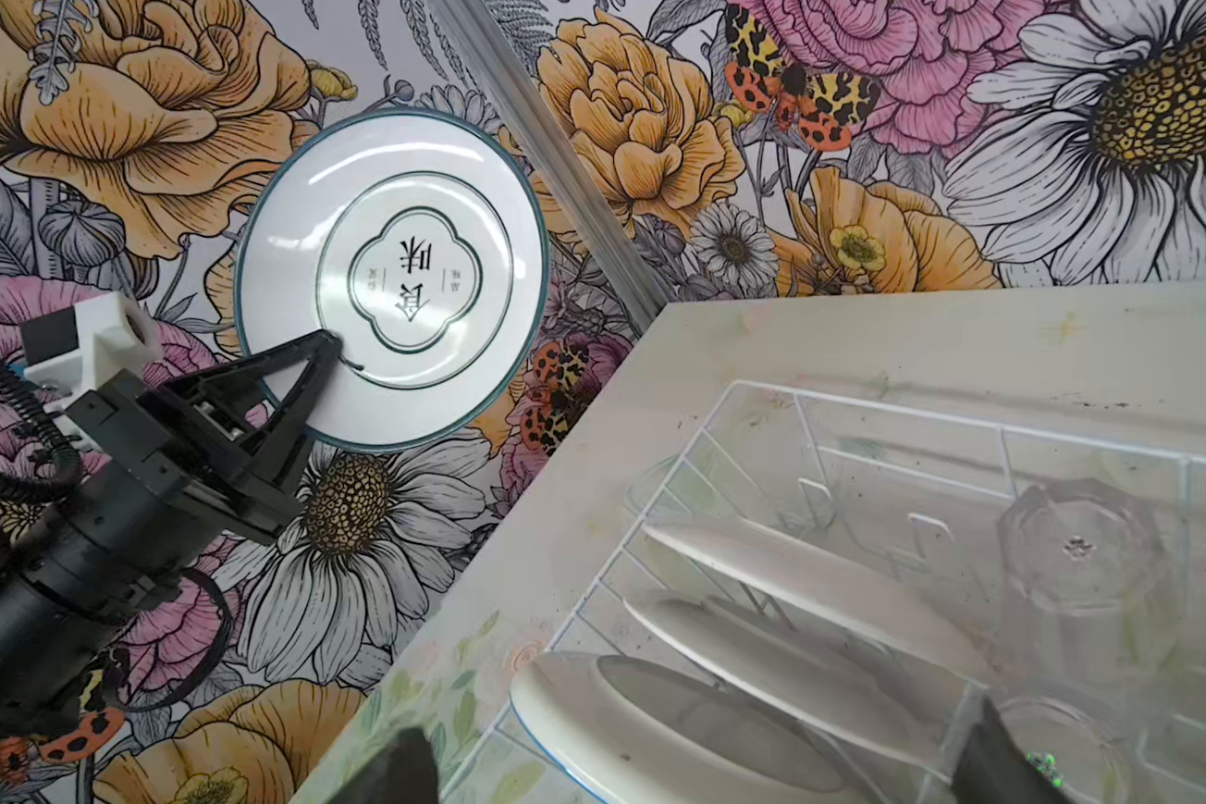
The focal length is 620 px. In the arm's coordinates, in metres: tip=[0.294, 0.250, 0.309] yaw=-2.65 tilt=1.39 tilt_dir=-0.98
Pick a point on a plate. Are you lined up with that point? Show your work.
Plate: at (393, 236)
Spot straight below the gripper: below the image
Error right in the image ≈ -0.171 m
Error up in the image ≈ 0.290 m
Image right, in the arm's axes = (cos(yaw), sin(yaw)) = (cos(-2.65), sin(-2.65)) = (-0.882, -0.472)
Image up, in the arm's axes = (-sin(yaw), cos(yaw)) = (0.472, -0.882)
Move = error right × image right + error up × image up = -0.171 × (-0.882, -0.472) + 0.290 × (0.472, -0.882) = (0.288, -0.175) m
Goal = tip + move = (0.294, 0.250) + (0.288, -0.175) = (0.582, 0.075) m
Length of the move = √(0.288² + (-0.175)²) = 0.337 m
Lined up (within 0.02 m)? 0.337 ≥ 0.02, so no
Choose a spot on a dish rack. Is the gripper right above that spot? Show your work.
Dish rack: at (887, 482)
Spot straight below the gripper: below the image
Error right in the image ≈ 0.016 m
Error up in the image ≈ 0.307 m
Image right, in the arm's axes = (cos(yaw), sin(yaw)) = (cos(-2.65), sin(-2.65)) = (-0.882, -0.472)
Image up, in the arm's axes = (-sin(yaw), cos(yaw)) = (0.472, -0.882)
Move = error right × image right + error up × image up = 0.016 × (-0.882, -0.472) + 0.307 × (0.472, -0.882) = (0.131, -0.278) m
Goal = tip + move = (0.294, 0.250) + (0.131, -0.278) = (0.425, -0.028) m
Length of the move = √(0.131² + (-0.278)²) = 0.307 m
Lined up (within 0.02 m)? 0.307 ≥ 0.02, so no
